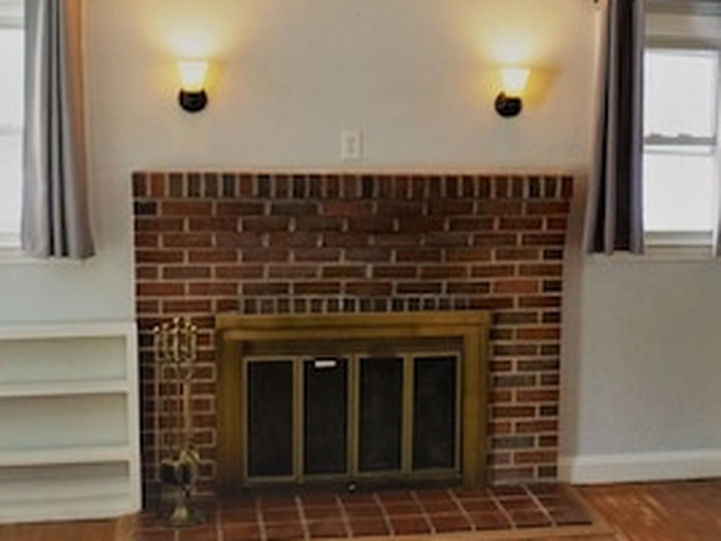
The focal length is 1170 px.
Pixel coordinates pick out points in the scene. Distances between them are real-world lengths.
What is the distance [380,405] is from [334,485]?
385 mm

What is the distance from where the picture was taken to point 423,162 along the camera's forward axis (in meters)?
4.89

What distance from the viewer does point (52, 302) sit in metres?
4.77

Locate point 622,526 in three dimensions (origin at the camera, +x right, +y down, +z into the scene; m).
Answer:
(1.04, 1.01, 4.61)

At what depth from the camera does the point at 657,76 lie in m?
4.97

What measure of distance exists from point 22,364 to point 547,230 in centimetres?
221

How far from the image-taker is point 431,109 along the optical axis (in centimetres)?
487

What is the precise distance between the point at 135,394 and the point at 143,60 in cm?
132

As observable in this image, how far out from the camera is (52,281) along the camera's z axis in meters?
4.75

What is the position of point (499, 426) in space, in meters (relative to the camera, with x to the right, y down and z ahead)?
(0.60, 0.67, 5.03)

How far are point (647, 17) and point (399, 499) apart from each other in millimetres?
2276

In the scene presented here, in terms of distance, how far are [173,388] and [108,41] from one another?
141cm

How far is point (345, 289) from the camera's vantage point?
4.85m

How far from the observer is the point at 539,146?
16.2 ft

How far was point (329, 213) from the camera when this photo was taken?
479 centimetres

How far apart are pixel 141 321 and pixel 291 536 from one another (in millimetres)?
1057

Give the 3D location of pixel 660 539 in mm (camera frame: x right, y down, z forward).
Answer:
(1157, 1036, 4459)

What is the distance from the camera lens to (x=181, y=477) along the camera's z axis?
4753mm
